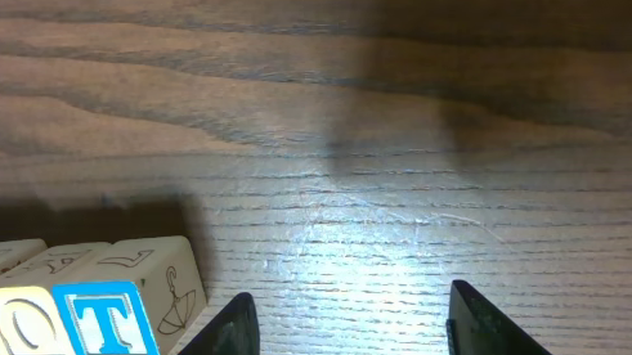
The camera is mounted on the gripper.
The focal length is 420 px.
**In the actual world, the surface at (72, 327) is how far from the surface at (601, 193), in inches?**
6.4

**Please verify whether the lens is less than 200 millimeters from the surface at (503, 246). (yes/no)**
yes

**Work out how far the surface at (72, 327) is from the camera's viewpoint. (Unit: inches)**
5.2

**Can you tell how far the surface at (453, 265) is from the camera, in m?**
0.129

